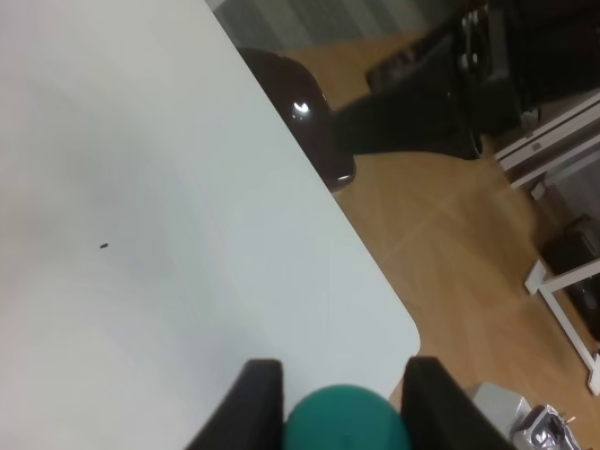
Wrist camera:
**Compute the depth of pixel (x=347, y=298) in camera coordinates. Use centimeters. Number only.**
46

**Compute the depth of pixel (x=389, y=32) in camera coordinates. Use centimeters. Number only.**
253

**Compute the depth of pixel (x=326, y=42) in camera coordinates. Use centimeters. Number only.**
217

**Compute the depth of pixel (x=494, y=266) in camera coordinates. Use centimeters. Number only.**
236

